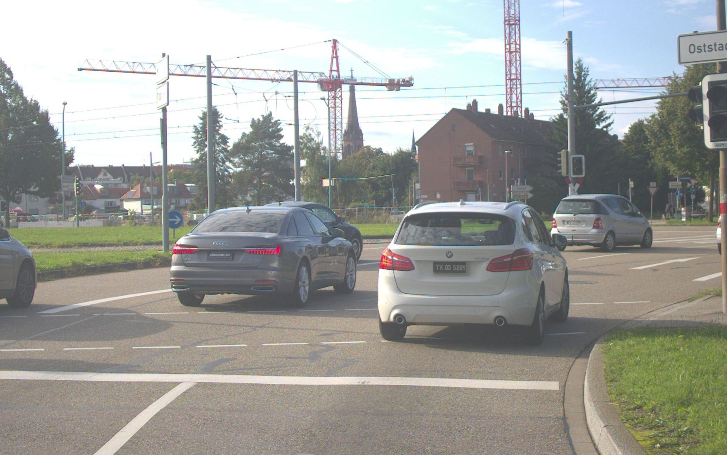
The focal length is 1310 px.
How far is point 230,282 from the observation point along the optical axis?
17.7m

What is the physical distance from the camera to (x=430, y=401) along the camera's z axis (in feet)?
33.5

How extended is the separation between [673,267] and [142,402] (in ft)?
65.1

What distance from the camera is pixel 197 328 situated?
15781 millimetres

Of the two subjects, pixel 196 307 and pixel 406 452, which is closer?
pixel 406 452

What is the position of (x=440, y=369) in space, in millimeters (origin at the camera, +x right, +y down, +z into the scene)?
(729, 1335, 12355)

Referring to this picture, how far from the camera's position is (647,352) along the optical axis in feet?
38.6

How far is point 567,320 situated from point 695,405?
7.77 meters

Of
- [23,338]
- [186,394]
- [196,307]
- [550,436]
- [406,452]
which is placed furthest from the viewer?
[196,307]

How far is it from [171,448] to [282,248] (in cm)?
958

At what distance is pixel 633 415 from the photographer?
8749mm

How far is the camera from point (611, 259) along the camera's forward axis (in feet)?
102

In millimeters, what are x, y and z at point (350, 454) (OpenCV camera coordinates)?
(-80, 1395, 8083)

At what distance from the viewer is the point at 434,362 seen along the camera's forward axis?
1278 centimetres

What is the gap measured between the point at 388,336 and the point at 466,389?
123 inches

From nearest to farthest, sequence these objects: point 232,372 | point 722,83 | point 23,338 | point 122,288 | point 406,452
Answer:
point 406,452 < point 232,372 < point 23,338 < point 122,288 < point 722,83

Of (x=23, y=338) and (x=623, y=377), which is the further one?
(x=23, y=338)

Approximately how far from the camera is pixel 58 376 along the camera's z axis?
11.4 metres

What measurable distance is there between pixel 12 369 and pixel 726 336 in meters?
7.21

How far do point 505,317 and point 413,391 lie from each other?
2.73 meters

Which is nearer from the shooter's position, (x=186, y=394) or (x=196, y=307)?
(x=186, y=394)

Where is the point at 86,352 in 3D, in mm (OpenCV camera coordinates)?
(-2824, 1269, 13304)

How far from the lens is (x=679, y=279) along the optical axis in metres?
24.5
